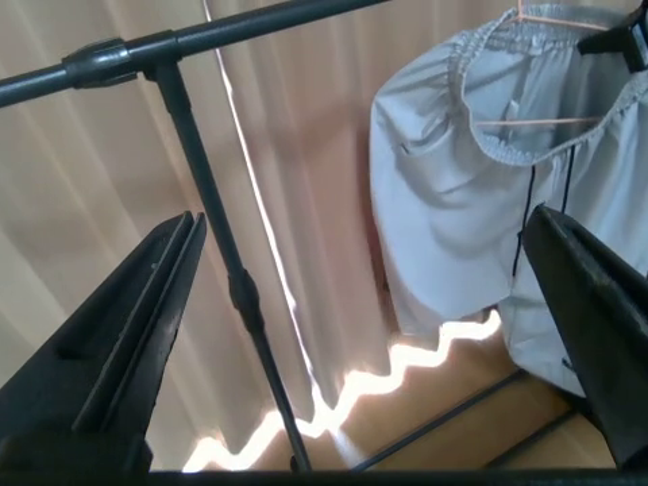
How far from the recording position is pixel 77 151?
614 mm

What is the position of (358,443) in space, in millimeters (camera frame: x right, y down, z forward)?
(93, 533, 1150)

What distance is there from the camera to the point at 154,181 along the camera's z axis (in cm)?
69.4

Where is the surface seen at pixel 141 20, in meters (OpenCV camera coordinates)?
(-0.237, -0.289, 0.565)

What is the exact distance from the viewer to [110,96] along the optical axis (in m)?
0.602

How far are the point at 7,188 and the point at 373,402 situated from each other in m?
1.002

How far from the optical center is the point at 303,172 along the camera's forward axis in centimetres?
80.3

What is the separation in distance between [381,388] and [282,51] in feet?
3.118

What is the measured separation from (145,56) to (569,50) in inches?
19.48

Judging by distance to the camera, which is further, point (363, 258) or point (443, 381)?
point (443, 381)

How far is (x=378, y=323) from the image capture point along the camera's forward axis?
3.665ft

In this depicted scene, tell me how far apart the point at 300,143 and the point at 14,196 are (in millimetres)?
440

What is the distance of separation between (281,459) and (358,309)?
1.537 ft

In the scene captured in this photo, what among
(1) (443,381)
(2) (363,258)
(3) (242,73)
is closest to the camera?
(3) (242,73)

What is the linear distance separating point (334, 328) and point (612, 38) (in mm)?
807

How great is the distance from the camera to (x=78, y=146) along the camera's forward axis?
24.00 inches

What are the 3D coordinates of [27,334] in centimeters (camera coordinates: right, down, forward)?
(-51.2, 15.8, 75.4)

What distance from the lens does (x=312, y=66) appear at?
0.703 m

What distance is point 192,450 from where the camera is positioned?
117.3 cm

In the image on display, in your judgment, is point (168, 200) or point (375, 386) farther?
point (375, 386)

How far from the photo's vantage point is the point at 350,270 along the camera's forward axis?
3.250ft

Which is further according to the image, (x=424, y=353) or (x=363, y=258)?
(x=424, y=353)

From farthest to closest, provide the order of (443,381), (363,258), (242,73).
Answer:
(443,381)
(363,258)
(242,73)
